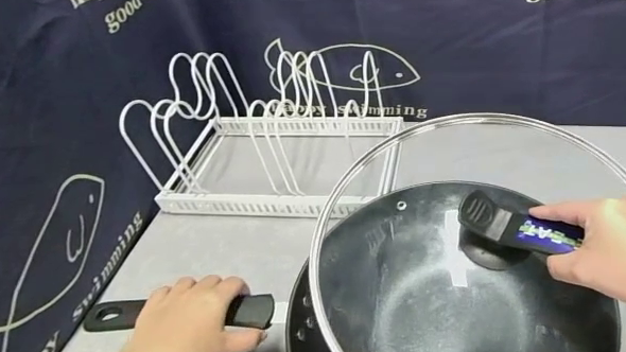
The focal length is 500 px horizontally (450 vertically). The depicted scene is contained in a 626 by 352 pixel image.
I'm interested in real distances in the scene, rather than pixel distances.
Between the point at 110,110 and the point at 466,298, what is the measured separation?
491 mm

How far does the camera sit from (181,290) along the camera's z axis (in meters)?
0.510

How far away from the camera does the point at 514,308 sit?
531 millimetres

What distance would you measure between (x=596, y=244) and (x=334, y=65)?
519mm

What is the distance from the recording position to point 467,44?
2.081 ft

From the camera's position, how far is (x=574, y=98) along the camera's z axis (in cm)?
66.2

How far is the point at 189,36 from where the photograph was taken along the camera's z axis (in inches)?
31.02

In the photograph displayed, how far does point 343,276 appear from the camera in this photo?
0.700 metres

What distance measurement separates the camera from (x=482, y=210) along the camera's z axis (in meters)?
0.383

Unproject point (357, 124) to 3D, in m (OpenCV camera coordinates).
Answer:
(0.067, -0.087, 0.773)

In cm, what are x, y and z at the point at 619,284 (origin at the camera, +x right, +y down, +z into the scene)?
(17.8, 7.4, 27.7)

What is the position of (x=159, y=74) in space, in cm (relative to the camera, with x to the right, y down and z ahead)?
(-21.2, -16.4, 76.5)

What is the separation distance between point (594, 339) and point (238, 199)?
1.538ft

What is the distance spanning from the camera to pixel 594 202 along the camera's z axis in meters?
0.301

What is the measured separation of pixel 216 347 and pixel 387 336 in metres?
0.182

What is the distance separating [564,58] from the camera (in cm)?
61.3
